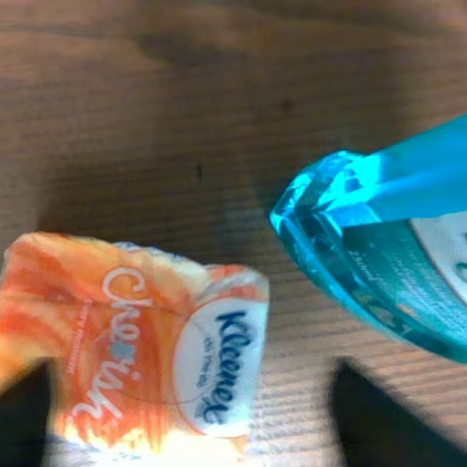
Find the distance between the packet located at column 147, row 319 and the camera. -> 107 millimeters or so.
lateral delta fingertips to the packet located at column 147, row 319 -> Approximately 9 millimeters to the left.
